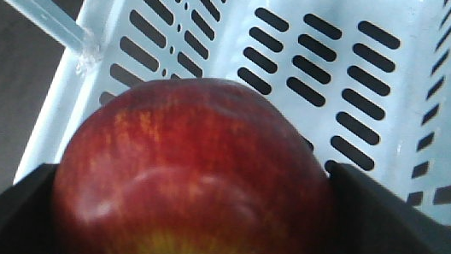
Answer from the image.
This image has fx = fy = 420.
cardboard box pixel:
cardboard box not found
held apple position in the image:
x=192, y=192
